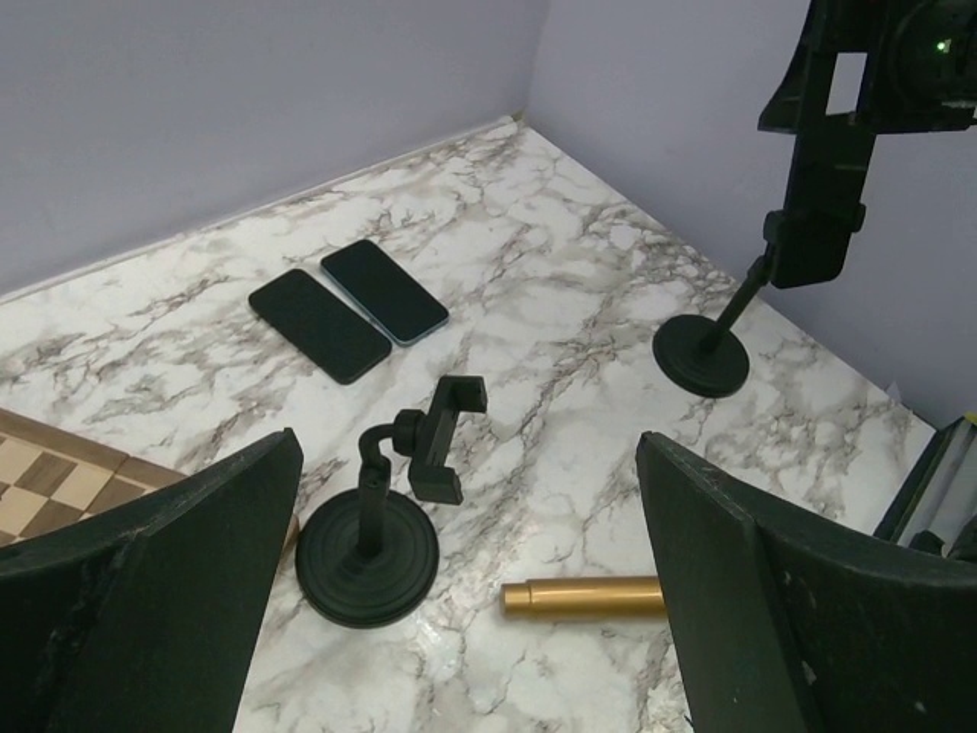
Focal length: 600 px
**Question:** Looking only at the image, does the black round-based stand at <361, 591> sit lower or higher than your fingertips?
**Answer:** Lower

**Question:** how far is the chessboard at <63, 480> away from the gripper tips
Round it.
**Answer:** ~44cm

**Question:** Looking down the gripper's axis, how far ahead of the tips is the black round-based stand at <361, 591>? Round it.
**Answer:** ~8cm

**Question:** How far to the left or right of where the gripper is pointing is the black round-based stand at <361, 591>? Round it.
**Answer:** Left by 9cm

